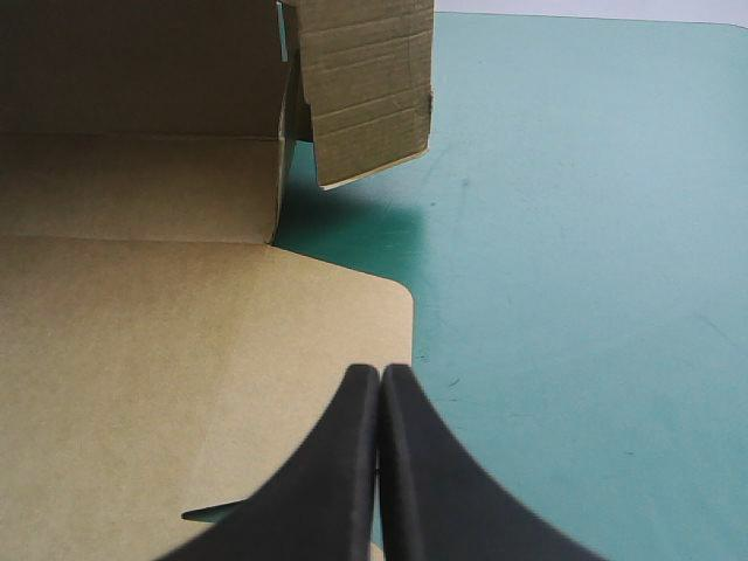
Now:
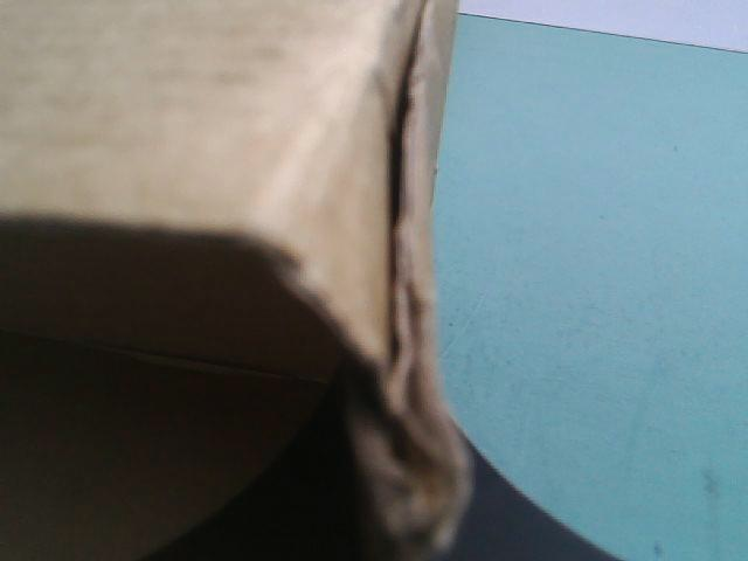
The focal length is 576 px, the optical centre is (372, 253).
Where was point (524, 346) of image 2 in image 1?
hidden
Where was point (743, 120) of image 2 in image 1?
[527, 45]
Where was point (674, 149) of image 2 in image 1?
[479, 60]
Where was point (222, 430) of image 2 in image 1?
[206, 172]
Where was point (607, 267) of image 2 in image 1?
hidden
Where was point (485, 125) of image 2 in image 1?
hidden
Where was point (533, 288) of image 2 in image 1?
hidden
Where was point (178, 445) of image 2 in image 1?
[182, 179]
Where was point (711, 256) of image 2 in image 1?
[489, 104]
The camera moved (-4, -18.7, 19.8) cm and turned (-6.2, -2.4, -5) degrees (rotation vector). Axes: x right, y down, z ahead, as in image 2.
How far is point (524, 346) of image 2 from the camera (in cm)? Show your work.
Match in image 1: hidden, so can't triangulate
Estimated depth ≈ 27.4 cm
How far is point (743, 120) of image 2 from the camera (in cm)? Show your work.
Match in image 1: (527, 45)
Lens distortion: small
Corrected for the turn = (527, 45) rotated by (6.2, 2.4, 5) degrees = (582, -15)
Shift in x = 582 - 743 = -161 px
Pixels from centre = 582 - 372 = 210 px
Depth = (focal length · move right - pixels from centre · move ahead) / shift = (576 · (-4) - 210 · 19.8) / (-161) = (-2304 - 4158) / (-161) = -6462 / (-161) = 40.1 cm
